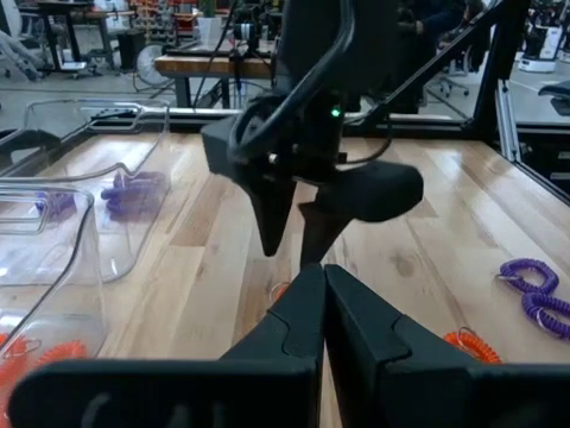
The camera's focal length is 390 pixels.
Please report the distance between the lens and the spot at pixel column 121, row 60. It's 147.3 in away.
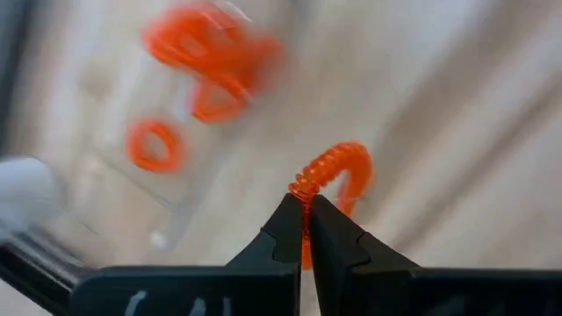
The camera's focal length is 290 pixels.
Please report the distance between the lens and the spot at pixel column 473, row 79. It's 7.9 in away.
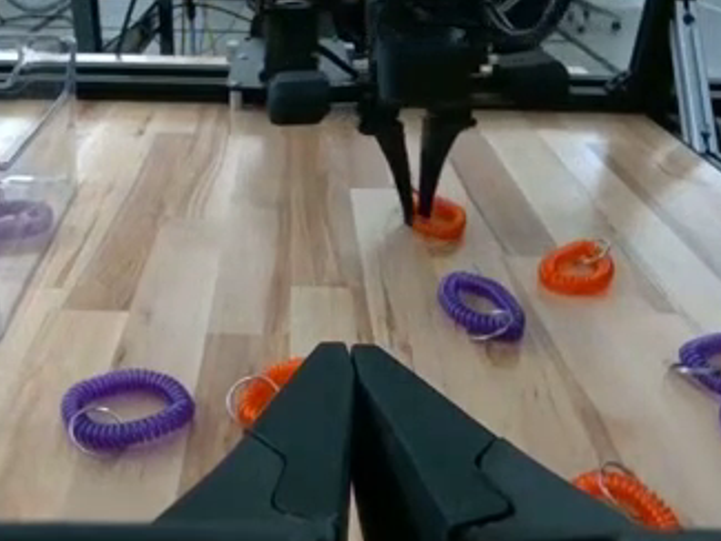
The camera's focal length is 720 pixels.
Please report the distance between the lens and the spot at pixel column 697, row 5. It's 26.9 in away.
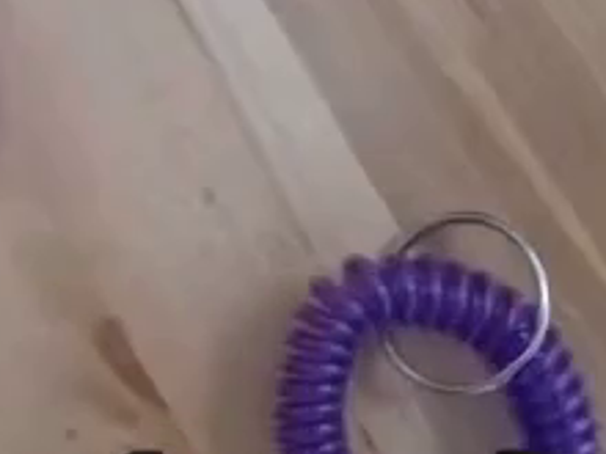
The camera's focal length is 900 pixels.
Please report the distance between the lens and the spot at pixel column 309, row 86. It's 5.2 in away.
